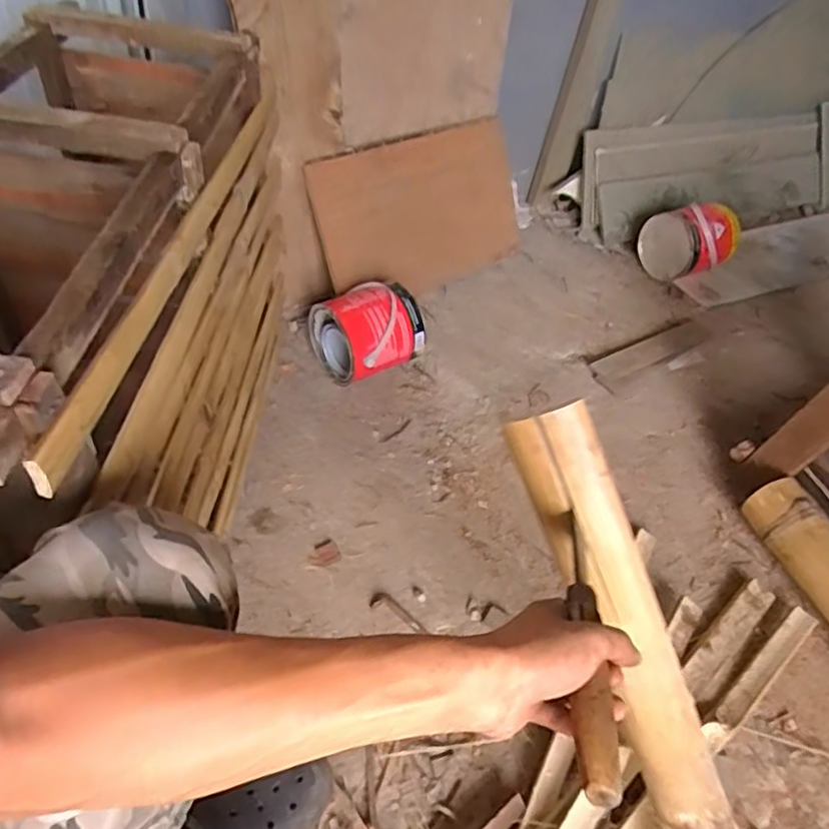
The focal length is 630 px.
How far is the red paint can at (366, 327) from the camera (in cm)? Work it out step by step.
Opposite edges: (312, 349), (420, 309)
Real span ≈ 21.3 cm
Span in pixels = √((420 − 312)² + (349 − 309)²) = 115 px
Depth = focal length × real span / span in pixels = 630 × 21.3 / 115 = 116.7 cm
